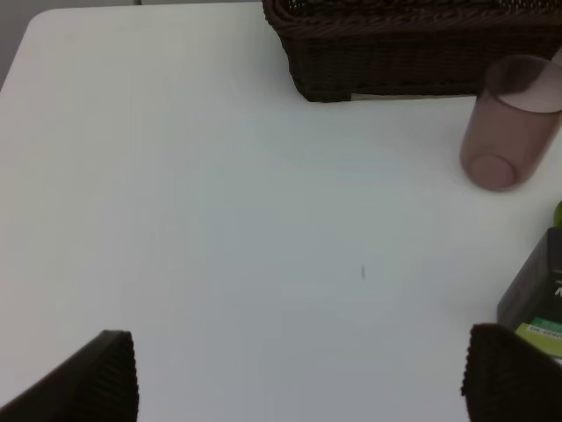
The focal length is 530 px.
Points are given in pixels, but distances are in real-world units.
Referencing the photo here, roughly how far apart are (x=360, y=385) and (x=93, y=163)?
1.082 feet

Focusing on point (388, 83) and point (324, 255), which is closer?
point (324, 255)

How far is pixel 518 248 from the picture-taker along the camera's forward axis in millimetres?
459

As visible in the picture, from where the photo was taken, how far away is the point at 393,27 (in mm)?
464

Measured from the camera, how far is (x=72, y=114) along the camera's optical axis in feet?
1.89

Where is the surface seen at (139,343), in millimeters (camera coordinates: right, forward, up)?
(-107, 410, -104)

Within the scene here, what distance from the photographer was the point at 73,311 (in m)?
0.43

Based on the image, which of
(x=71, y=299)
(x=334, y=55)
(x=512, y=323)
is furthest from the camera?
(x=334, y=55)

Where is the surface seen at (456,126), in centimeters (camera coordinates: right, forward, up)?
(18.1, 55.3, 8.4)

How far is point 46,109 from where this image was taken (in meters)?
0.58

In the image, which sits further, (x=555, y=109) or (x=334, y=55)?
(x=334, y=55)

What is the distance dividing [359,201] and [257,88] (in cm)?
19.3

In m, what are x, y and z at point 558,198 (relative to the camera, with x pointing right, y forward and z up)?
(0.253, 0.492, 0.008)

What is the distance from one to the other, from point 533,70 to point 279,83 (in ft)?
0.87

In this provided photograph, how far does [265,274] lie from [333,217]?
8.5cm

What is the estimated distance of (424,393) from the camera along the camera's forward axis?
38.3cm

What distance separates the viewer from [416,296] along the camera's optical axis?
1.415 feet

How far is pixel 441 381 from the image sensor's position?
388 mm

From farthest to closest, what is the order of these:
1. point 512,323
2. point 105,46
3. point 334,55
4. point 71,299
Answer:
point 105,46, point 334,55, point 71,299, point 512,323

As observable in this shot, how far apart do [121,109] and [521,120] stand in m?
0.40

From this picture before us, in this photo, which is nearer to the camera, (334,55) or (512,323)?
(512,323)

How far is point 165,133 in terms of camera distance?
0.56 metres

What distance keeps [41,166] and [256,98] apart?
0.23m
